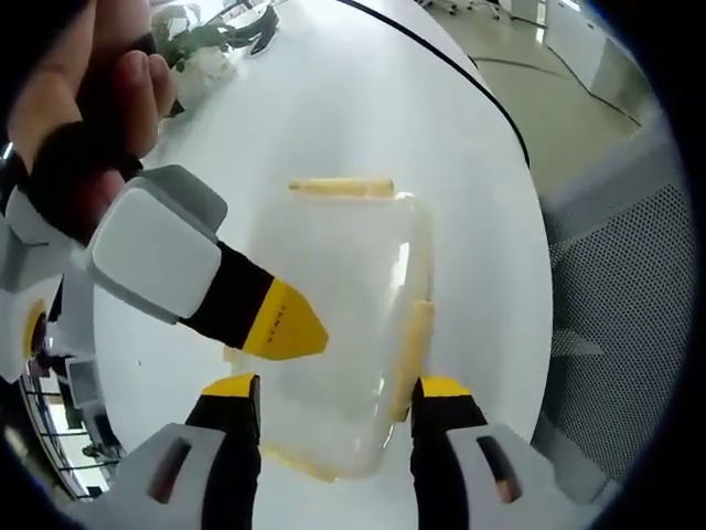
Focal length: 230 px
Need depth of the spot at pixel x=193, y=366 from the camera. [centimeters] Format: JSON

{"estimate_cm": 24.1}

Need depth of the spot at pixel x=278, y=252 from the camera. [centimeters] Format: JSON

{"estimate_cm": 21.9}

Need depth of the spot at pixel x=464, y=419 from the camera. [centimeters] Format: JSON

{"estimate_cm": 6.2}

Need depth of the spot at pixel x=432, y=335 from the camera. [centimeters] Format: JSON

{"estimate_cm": 16.5}

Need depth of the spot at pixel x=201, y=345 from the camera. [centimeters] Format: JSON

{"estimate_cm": 24.0}

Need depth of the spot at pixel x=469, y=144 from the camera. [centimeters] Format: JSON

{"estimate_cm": 17.6}

